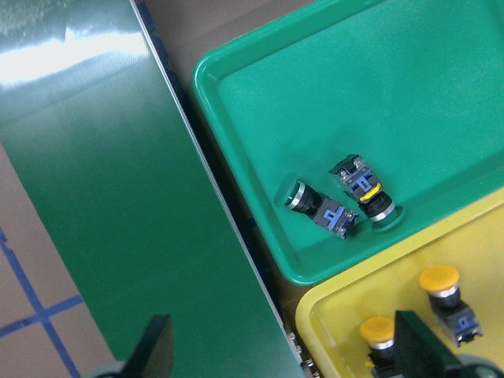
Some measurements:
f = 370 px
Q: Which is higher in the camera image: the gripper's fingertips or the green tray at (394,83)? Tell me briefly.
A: The green tray at (394,83) is higher in the camera image.
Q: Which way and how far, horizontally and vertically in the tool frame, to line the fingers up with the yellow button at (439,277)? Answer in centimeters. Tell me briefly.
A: You'd move 17.7 centimetres right and 5.6 centimetres down.
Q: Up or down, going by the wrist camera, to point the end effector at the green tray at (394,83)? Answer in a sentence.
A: For pointing at the green tray at (394,83), the required shift in the wrist image is up.
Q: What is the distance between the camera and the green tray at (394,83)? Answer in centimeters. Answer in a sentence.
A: The distance between the lens and the green tray at (394,83) is 37.3 centimetres.
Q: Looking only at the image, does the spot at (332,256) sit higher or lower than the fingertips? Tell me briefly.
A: The spot at (332,256) is higher in the image.
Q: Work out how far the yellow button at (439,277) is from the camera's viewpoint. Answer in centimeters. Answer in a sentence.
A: The distance between the lens and the yellow button at (439,277) is 37.2 centimetres.
